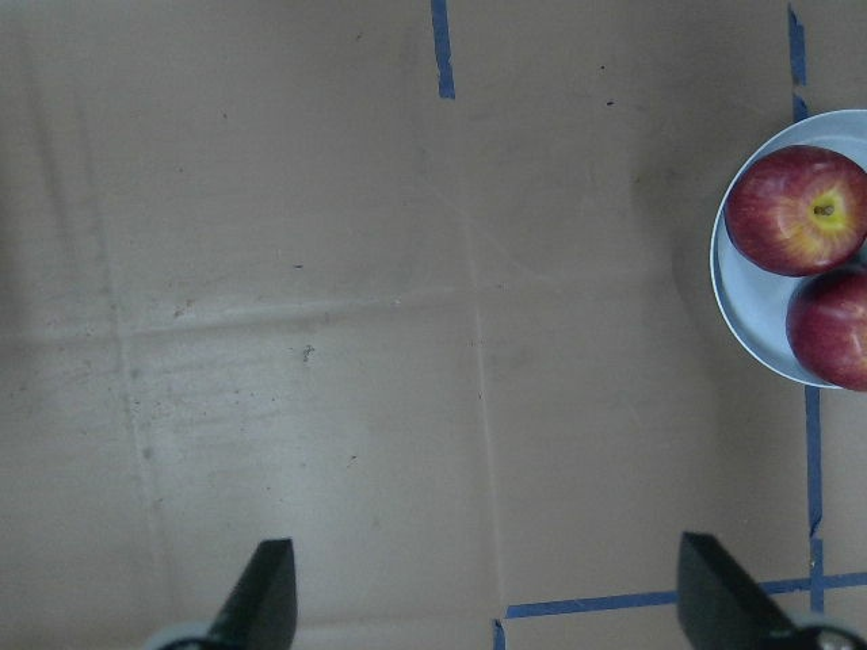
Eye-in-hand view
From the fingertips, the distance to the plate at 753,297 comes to 34.1cm.
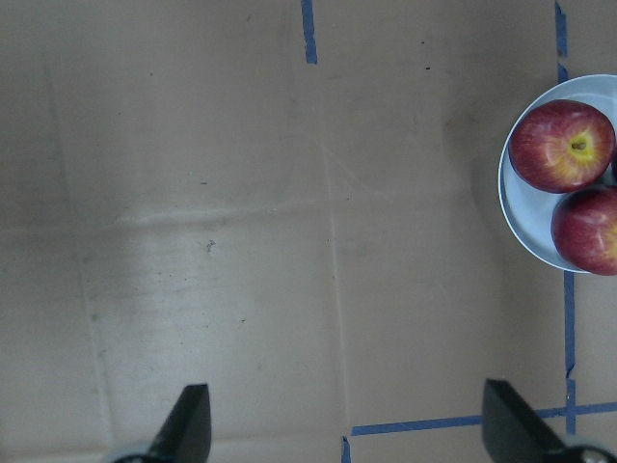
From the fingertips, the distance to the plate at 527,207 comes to 33.7cm.
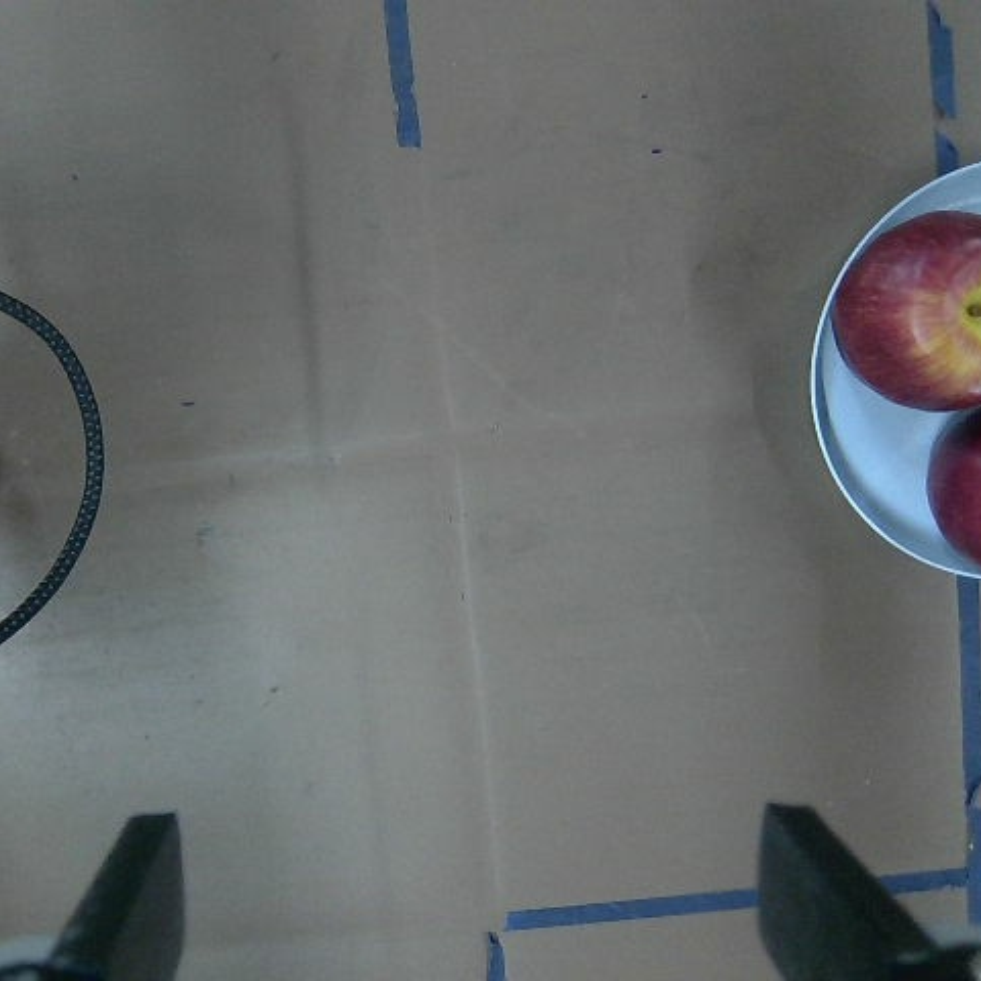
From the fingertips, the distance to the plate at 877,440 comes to 34.0cm.
